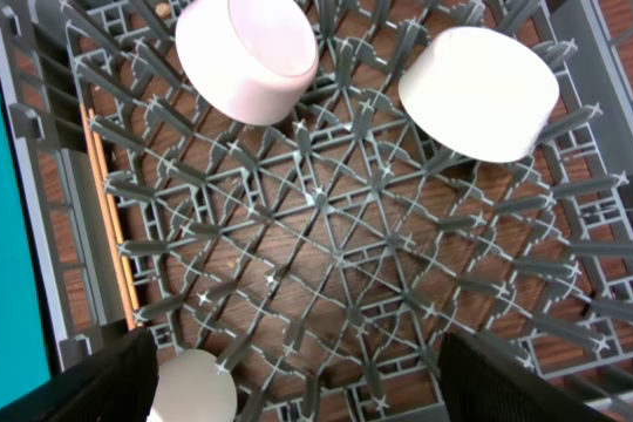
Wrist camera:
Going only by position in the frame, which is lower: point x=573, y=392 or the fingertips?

Point x=573, y=392 is lower in the frame.

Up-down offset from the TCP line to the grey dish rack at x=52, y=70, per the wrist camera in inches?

Moving 1.7 inches up aligns it.

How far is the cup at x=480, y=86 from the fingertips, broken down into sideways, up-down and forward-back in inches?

The move is 4.9 inches right, 1.6 inches up and 8.0 inches forward.

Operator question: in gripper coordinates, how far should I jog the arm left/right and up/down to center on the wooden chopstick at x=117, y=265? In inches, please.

The sideways and vertical offset from the gripper's axis to the wooden chopstick at x=117, y=265 is 6.7 inches left and 4.9 inches down.

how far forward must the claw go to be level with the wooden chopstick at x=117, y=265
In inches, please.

That'd be 9.0 inches.

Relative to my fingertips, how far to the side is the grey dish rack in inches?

It's 9.4 inches left.

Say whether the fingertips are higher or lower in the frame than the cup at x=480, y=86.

The fingertips are lower in the frame.

